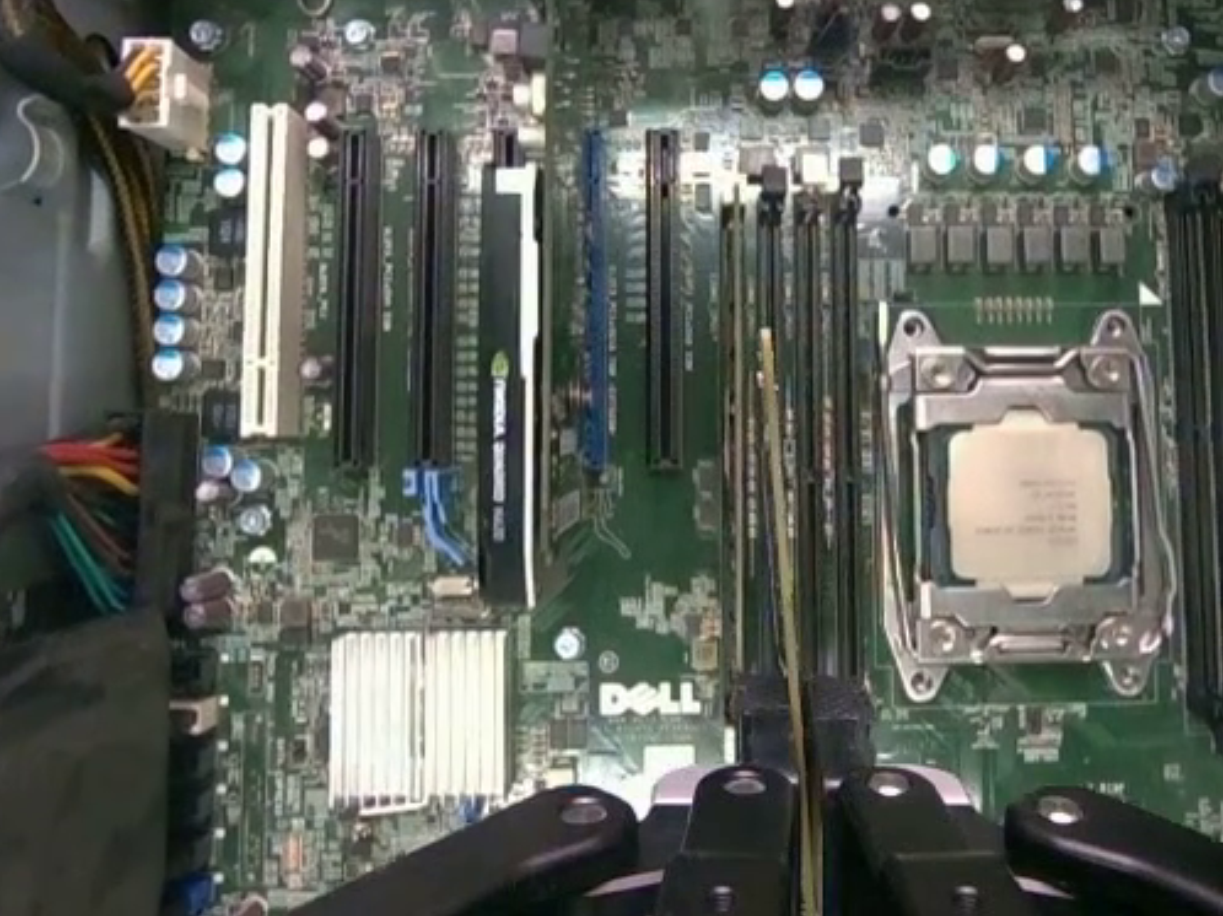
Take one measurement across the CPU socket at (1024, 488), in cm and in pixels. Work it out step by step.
Actual size: about 8.3 cm
Edges: (1021, 347), (1028, 661)
Size in the image = sqrt((1028 - 1021)^2 + (661 - 347)^2) = 314 px
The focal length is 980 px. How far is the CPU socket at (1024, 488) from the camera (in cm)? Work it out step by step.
Depth = focal length * actual size / size in the image = 980 * 8.3 / 314 = 25.9 cm
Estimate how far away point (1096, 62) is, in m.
0.273
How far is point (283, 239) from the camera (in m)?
0.246
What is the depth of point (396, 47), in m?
0.267
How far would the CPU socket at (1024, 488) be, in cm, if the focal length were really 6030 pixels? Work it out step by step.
Depth = focal length * actual size / size in the image = 6030 * 8.3 / 314 = 159.4 cm
